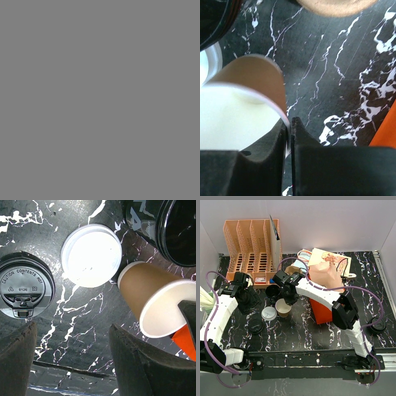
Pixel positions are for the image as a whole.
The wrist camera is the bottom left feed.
(1) What is the remaining forward travel for the fingers to reach the black lid at x=21, y=290? [meters] A rough figure will do.
Solution: Approx. 0.09 metres.
(2) My fingers vs the black lid at x=21, y=290: how far apart, left to right? [meters] A rough figure will do.
Solution: 0.07 metres to the left.
